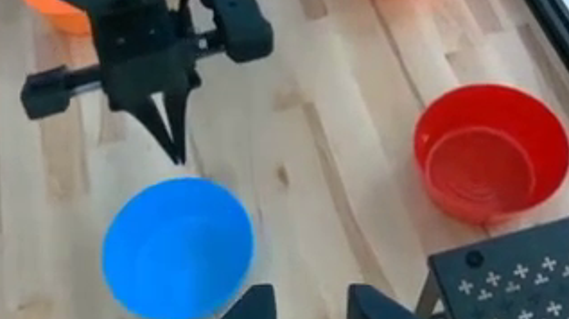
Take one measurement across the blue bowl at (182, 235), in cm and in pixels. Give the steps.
Physical size ≈ 12.2 cm
Edge pixels: (125, 305), (233, 197)
Size in pixels = √((233 - 125)² + (305 - 197)²) = 153 px
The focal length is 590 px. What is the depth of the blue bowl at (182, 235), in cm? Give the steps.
Depth = focal length · physical size / size in pixels = 590 · 12.2 / 153 = 47.0 cm
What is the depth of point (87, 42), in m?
0.619
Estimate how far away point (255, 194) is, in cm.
52.0
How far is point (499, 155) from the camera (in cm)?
50.3
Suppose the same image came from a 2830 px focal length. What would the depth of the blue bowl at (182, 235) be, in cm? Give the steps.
Depth = focal length · physical size / size in pixels = 2830 · 12.2 / 153 = 225.7 cm
